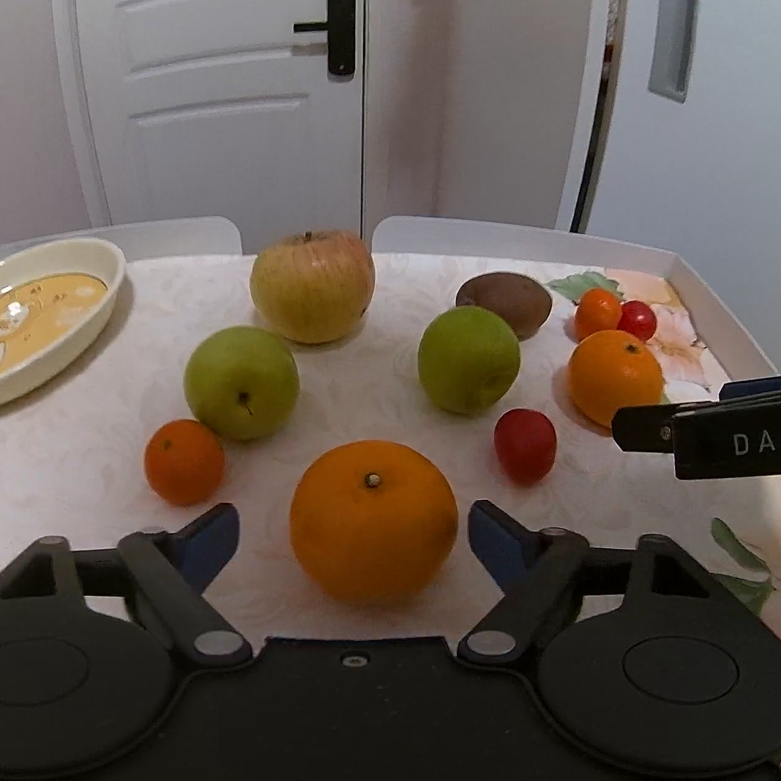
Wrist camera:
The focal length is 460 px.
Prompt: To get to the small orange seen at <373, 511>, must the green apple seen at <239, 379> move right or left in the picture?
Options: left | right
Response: right

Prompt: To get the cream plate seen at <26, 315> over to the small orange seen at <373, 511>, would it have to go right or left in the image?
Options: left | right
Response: right

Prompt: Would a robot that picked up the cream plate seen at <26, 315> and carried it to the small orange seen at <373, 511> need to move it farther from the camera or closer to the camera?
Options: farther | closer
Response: closer

